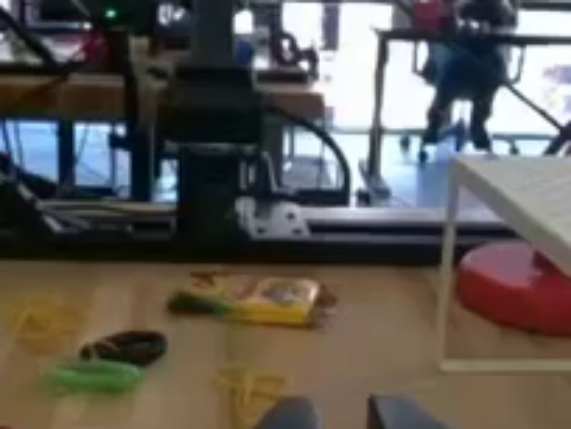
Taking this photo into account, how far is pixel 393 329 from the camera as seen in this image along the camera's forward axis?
637mm

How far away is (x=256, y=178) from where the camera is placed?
0.813m

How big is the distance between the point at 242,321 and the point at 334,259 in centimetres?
15.1

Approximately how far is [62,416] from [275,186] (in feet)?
1.244

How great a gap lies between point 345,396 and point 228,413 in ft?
0.238

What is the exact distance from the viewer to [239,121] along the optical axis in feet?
2.365

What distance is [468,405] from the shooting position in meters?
0.531

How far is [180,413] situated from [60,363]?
101 mm

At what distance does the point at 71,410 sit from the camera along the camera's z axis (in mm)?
501

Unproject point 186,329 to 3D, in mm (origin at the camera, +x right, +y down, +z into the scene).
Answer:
(-68, 79, 621)

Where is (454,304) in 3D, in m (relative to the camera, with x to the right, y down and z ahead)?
(0.129, 0.069, 0.694)

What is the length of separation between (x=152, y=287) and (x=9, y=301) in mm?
107

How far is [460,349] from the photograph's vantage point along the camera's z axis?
610 mm

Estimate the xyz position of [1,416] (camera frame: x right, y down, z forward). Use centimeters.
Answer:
(-15.6, 11.1, 49.0)

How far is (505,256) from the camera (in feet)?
2.343

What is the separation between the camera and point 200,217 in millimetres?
750

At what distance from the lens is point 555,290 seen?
65.2 cm
